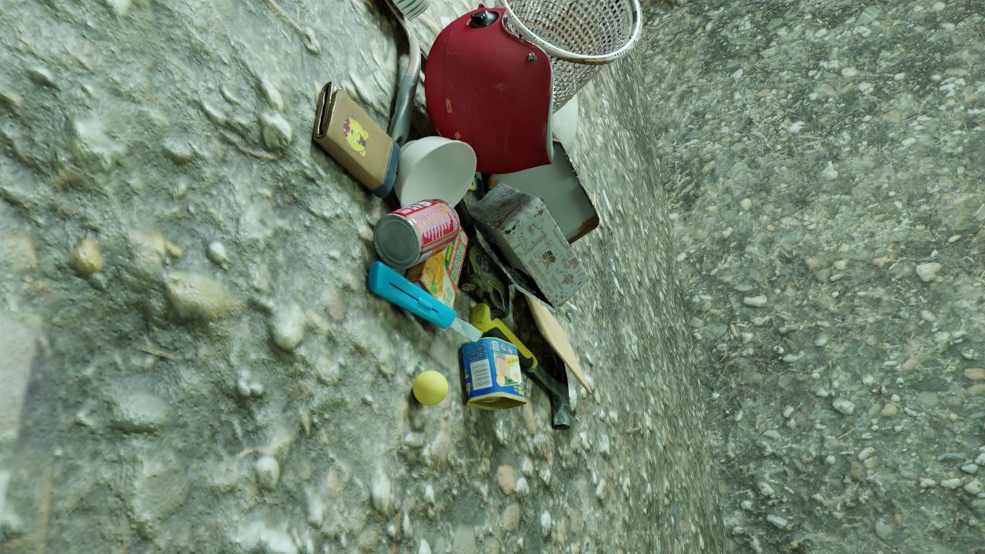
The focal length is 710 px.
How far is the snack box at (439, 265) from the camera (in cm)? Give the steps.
Edges: (464, 230), (422, 289)
Actual size across the line of sight ≈ 9.4 cm
Size in pixels = √((464 − 422)² + (289 − 230)²) = 72 px
Depth = focal length × actual size / size in pixels = 710 × 9.4 / 72 = 92.7 cm
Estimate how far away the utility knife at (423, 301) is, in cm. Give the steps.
Edges: (369, 271), (477, 340)
Actual size across the line of sight ≈ 15.4 cm
Size in pixels = √((477 − 369)² + (340 − 271)²) = 128 px
Depth = focal length × actual size / size in pixels = 710 × 15.4 / 128 = 85.4 cm
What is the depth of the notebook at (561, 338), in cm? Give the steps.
Edges: (525, 295), (592, 389)
Actual size across the line of sight ≈ 19.9 cm
Size in pixels = √((592 − 525)² + (389 − 295)²) = 115 px
Depth = focal length × actual size / size in pixels = 710 × 19.9 / 115 = 122.9 cm
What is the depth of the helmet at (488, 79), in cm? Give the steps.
Edges: (488, 7), (488, 174)
Actual size across the line of sight ≈ 22.3 cm
Size in pixels = 174 − 7 = 167 px
Depth = focal length × actual size / size in pixels = 710 × 22.3 / 167 = 94.8 cm
